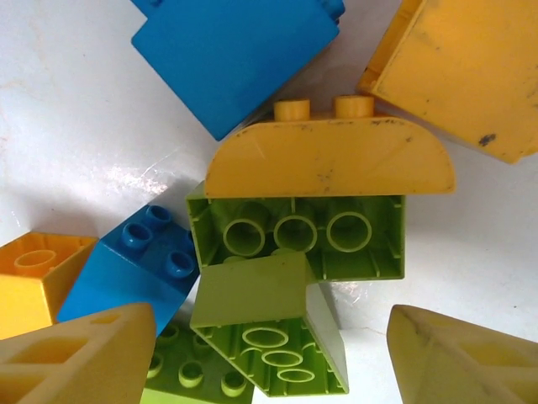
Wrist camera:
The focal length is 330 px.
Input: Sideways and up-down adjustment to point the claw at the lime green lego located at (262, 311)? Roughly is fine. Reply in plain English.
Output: Move 0.00 metres left and 0.01 metres up.
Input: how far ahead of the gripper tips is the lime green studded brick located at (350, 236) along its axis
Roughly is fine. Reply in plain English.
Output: Looks like 0.02 metres.
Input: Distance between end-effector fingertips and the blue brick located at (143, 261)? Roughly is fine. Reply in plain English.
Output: It measures 0.04 metres.
